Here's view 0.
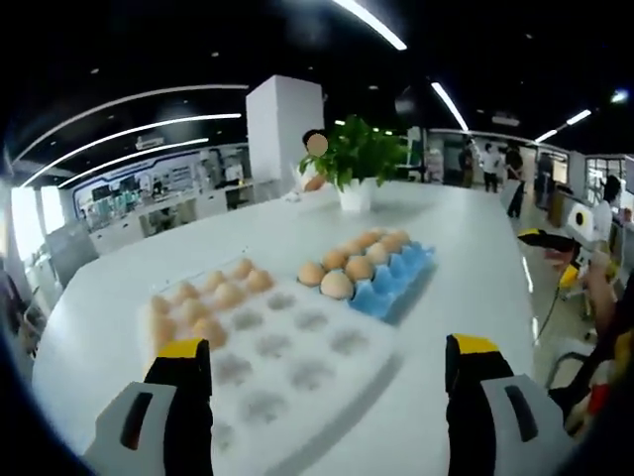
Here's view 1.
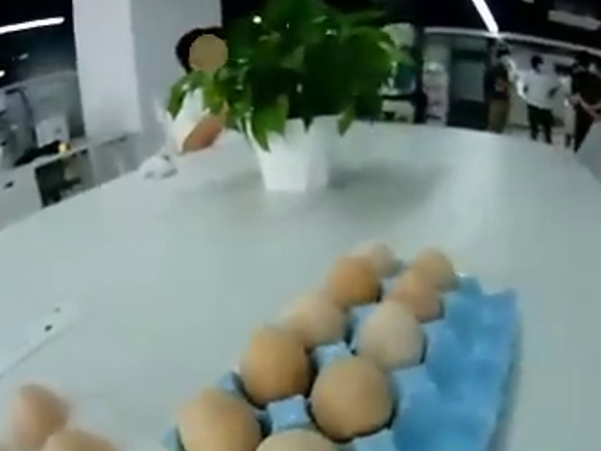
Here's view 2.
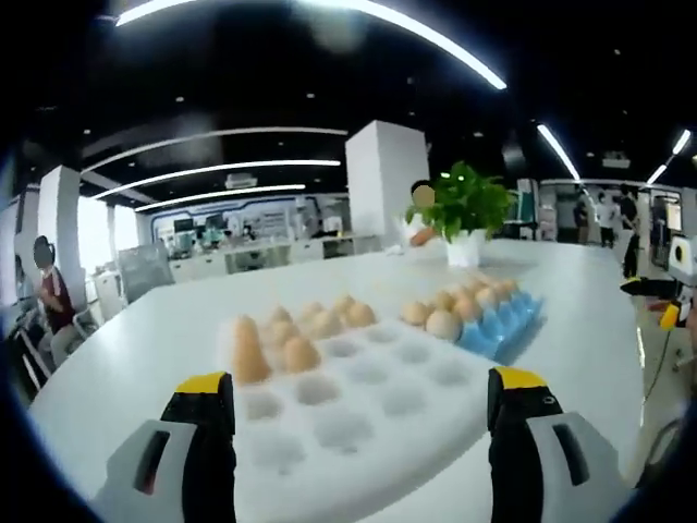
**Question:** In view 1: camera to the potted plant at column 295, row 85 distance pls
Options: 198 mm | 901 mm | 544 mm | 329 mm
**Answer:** 544 mm

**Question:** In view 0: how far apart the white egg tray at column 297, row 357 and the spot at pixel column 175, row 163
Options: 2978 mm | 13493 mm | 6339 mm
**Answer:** 6339 mm

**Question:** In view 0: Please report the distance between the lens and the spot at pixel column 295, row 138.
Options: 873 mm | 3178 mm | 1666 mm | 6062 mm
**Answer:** 3178 mm

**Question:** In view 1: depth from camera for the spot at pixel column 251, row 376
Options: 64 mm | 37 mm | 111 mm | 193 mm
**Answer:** 193 mm

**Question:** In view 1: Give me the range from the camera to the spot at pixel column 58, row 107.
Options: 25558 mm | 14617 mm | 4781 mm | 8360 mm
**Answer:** 4781 mm

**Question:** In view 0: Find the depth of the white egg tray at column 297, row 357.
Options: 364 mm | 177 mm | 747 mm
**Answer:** 177 mm

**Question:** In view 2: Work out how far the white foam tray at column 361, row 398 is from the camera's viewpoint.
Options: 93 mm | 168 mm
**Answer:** 168 mm

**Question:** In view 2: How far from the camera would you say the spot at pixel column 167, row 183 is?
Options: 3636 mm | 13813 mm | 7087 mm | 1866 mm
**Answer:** 3636 mm

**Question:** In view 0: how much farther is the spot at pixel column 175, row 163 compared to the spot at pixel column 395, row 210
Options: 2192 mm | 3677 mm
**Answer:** 3677 mm

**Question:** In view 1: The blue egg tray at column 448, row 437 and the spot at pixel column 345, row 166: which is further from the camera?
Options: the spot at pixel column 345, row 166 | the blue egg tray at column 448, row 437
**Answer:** the spot at pixel column 345, row 166

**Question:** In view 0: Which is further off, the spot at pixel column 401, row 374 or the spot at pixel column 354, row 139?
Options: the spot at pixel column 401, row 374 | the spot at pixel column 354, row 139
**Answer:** the spot at pixel column 354, row 139

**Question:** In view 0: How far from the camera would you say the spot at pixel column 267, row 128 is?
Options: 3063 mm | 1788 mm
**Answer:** 3063 mm

